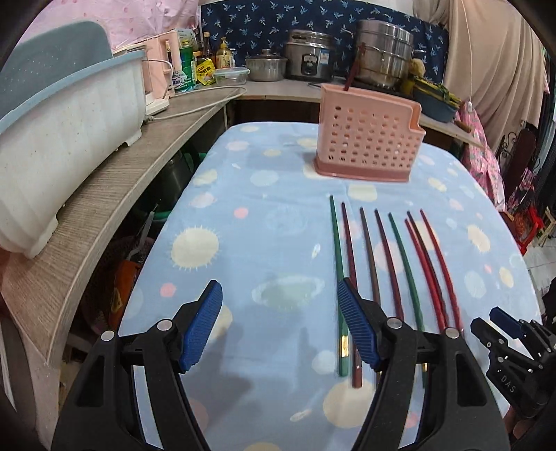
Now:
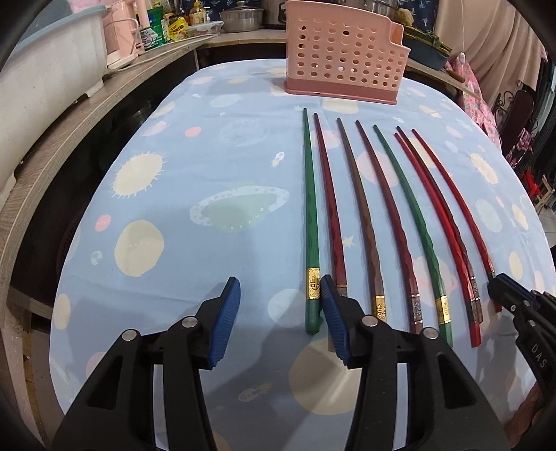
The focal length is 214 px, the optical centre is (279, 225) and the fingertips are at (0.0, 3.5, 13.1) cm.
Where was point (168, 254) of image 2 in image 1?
[236, 327]
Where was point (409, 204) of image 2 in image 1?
[409, 286]
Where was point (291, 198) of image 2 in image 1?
[326, 287]
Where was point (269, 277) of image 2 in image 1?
[312, 344]
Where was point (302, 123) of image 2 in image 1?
[332, 213]
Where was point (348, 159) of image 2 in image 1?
[367, 250]
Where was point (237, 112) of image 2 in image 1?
[277, 195]
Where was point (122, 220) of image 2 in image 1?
[188, 292]
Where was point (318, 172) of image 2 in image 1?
[346, 262]
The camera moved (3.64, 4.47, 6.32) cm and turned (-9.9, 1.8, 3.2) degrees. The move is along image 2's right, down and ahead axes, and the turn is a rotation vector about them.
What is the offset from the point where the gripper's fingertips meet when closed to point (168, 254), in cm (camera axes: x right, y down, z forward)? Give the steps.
Match in image 1: (236, 327)
Lens distortion: too large to triangulate
Estimated depth ~ 13.6 cm
Right of the camera ~ -7.9 cm
Down from the camera ~ 2.1 cm
From the fingertips = (right, down, depth) - fingertips = (-7.9, 2.1, 13.6) - (0.0, 3.5, 13.1) = (-7.9, -1.4, 0.5) cm
Would the fingertips close on that exact spot? no
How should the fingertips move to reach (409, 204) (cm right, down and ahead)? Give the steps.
Match in image 1: (409, 286)
Lens distortion: too large to triangulate
Estimated depth ~ 16.0 cm
Right of the camera ~ 11.3 cm
Down from the camera ~ -1.8 cm
From the fingertips = (right, down, depth) - fingertips = (11.3, -1.8, 16.0) - (0.0, 3.5, 13.1) = (11.3, -5.3, 2.9) cm
Would the fingertips close on that exact spot? no
